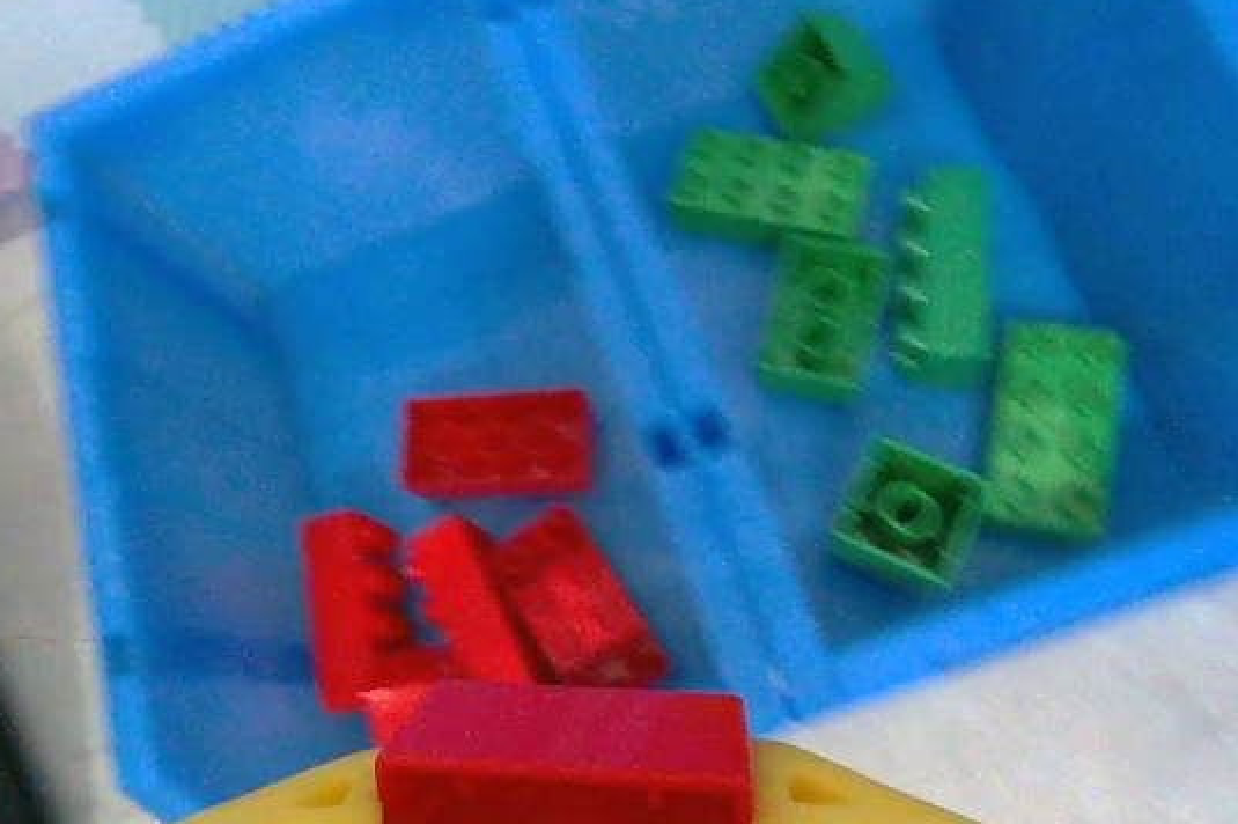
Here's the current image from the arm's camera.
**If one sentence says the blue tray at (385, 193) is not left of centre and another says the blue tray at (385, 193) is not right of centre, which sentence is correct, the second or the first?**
the second

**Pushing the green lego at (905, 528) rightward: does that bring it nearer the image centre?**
no

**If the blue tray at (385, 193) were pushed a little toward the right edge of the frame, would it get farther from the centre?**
no

